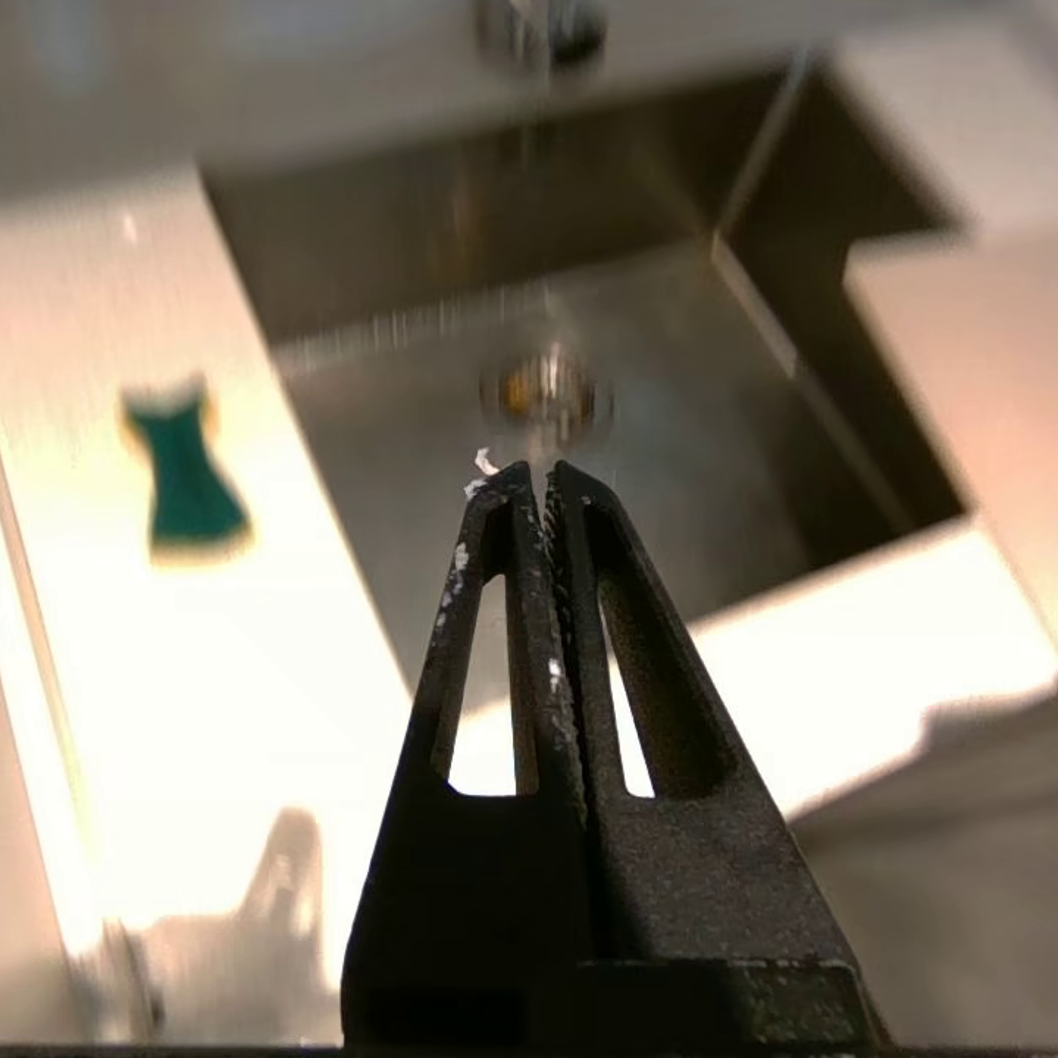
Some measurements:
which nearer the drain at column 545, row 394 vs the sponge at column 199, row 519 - The sponge
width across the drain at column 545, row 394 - 0.093m
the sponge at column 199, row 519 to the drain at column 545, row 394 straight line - 0.403m
